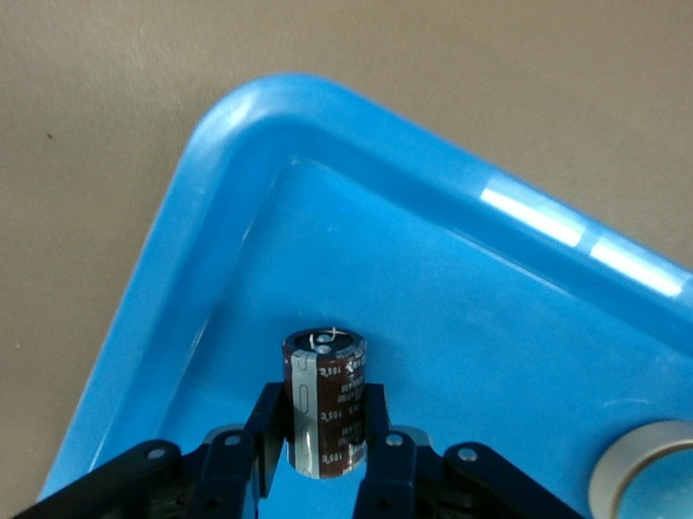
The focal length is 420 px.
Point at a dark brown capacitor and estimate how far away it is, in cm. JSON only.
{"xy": [325, 374], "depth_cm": 13.9}
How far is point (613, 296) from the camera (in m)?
0.151
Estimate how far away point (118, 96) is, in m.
0.160
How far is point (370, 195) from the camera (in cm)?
16.0
